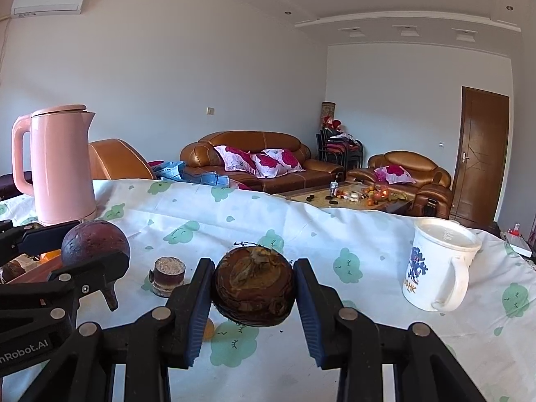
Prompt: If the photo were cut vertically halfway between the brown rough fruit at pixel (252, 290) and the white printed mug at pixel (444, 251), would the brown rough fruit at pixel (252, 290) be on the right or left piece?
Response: Left.

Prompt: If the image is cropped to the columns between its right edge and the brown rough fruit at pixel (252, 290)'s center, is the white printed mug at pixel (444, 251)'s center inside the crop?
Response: Yes.

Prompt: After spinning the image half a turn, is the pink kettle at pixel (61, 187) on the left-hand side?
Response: No.

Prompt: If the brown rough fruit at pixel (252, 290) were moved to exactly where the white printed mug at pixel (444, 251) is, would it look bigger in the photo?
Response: No.

